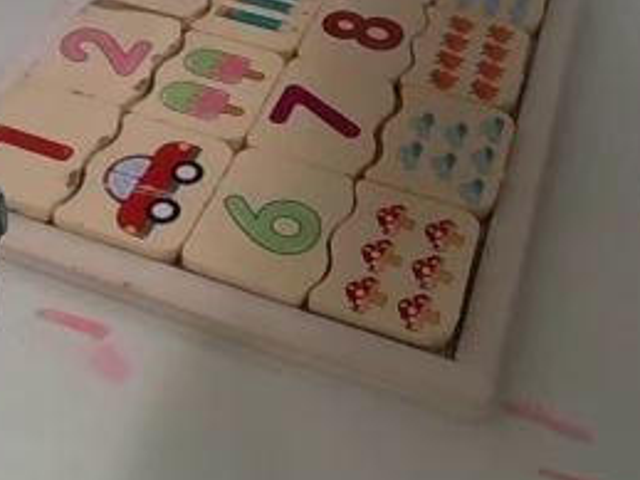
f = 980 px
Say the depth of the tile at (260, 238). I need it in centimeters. 20.1 centimeters
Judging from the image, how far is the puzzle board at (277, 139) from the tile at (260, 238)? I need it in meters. 0.030 meters
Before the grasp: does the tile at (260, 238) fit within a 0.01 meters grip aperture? No
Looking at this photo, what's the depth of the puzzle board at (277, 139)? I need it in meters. 0.224 meters
